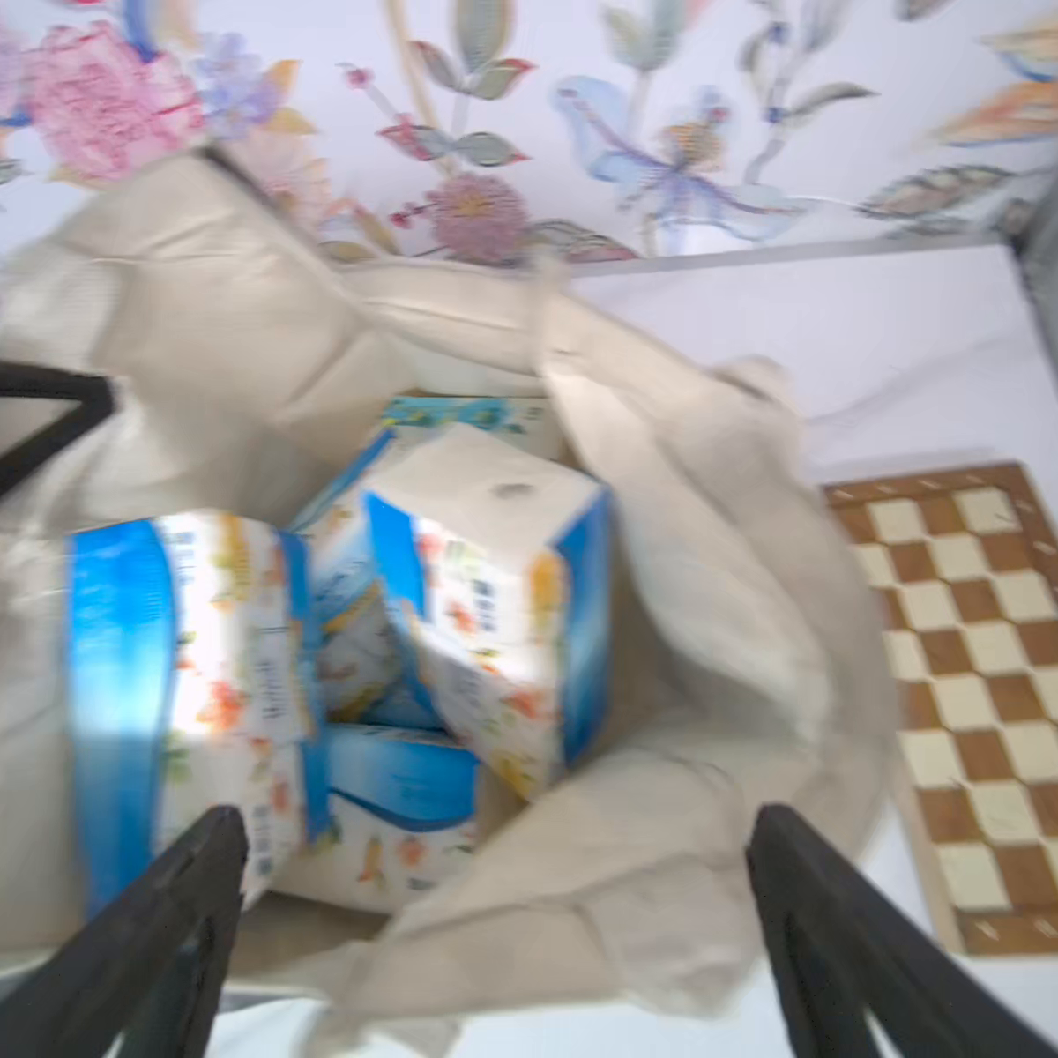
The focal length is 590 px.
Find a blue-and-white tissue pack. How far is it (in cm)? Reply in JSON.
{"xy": [488, 523], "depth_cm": 22.0}
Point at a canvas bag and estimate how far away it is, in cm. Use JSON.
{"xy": [259, 350], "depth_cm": 29.1}
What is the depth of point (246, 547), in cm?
23.9
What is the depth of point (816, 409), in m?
0.45
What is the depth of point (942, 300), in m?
0.47
